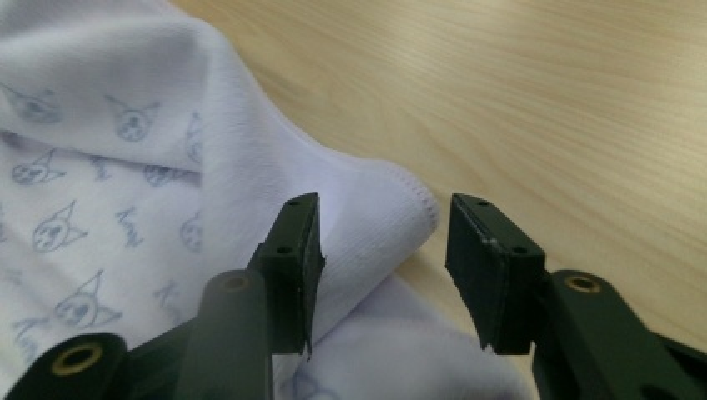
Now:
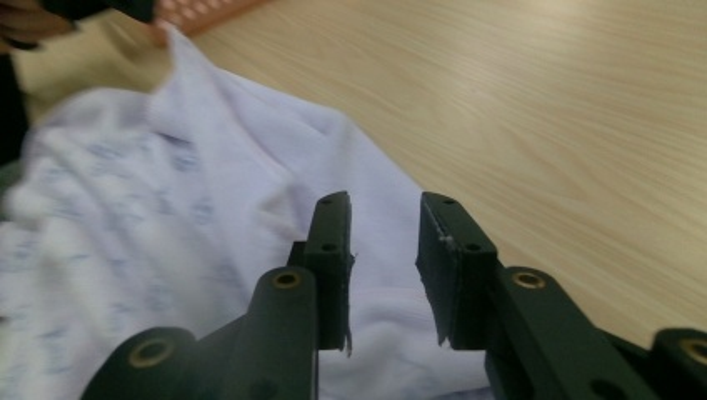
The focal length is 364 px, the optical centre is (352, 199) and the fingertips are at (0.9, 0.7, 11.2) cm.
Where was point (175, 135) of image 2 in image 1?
[17, 132]
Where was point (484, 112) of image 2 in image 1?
[386, 95]
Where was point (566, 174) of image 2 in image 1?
[468, 164]
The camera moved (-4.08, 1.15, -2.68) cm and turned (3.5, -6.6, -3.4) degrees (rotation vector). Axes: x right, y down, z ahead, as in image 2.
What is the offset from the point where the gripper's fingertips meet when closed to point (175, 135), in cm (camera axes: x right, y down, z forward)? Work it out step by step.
Match in image 1: (17, 132)
Lens distortion: small
Without the rotation = (17, 132) rotated by (-3.5, 6.6, 3.4) degrees = (93, 143)
Shift in x = 93 - 175 = -82 px
Pixels from centre = 93 - 352 = -259 px
Depth = (focal length * move right - pixels from centre * move ahead) / shift = (364 * (-4.08) - (-259) * (-2.68)) / (-82) = (-1485.12 - 694.12) / (-82) = -2179.24 / (-82) = 26.6 cm
Right of the camera = (x - centre x) * depth / focal length = (175 - 352) * 26.6 / 364 = -12.9 cm
Down from the camera = (y - centre y) * depth / focal length = (135 - 199) * 26.6 / 364 = -4.7 cm
From the fingertips = (right, down, depth) - fingertips = (-12.9, -4.7, 26.6) - (0.9, 0.7, 11.2) = (-13.8, -5.4, 15.4) cm
Would the fingertips close on that exact spot? no
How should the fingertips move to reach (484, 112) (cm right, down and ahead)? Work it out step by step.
Match in image 1: (386, 95)
Lens distortion: small
Without the rotation = (386, 95) rotated by (-3.5, 6.6, 3.4) degrees = (434, 120)
Shift in x = 434 - 484 = -50 px
Pixels from centre = 434 - 352 = 82 px
Depth = (focal length * move right - pixels from centre * move ahead) / shift = (364 * (-4.08) - 82 * (-2.68)) / (-50) = (-1485.12 - (-219.76)) / (-50) = -1265.36 / (-50) = 25.3 cm
Right of the camera = (x - centre x) * depth / focal length = (484 - 352) * 25.3 / 364 = 9.2 cm
Down from the camera = (y - centre y) * depth / focal length = (112 - 199) * 25.3 / 364 = -6.0 cm
From the fingertips = (right, down, depth) - fingertips = (9.2, -6.0, 25.3) - (0.9, 0.7, 11.2) = (8.3, -6.7, 14.1) cm
Would the fingertips close on that exact spot? no
